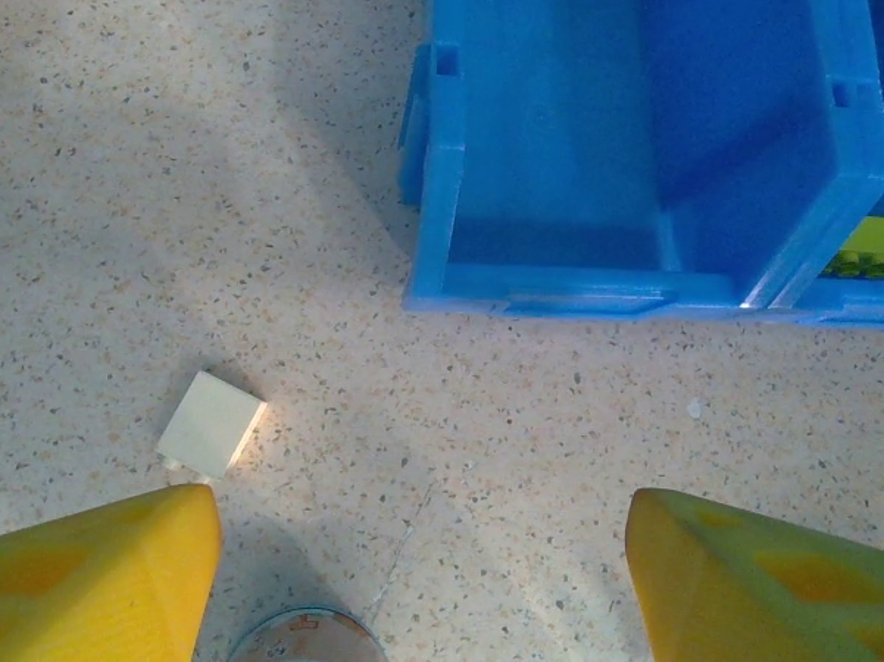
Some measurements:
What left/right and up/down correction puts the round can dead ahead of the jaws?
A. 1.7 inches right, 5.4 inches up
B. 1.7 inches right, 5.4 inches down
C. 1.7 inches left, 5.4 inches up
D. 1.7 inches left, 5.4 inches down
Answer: D
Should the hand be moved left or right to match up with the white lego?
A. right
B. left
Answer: B
